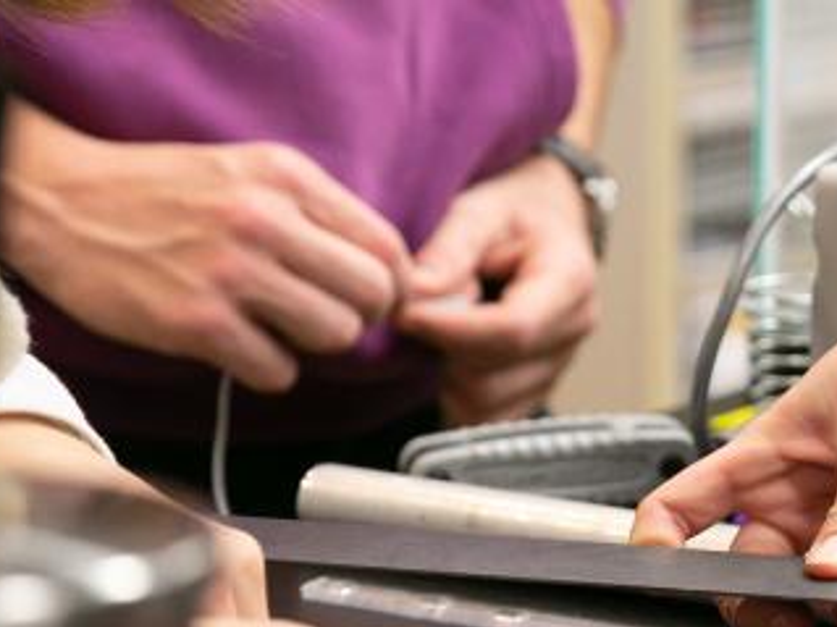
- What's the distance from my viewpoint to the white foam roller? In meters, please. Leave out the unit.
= 1.47
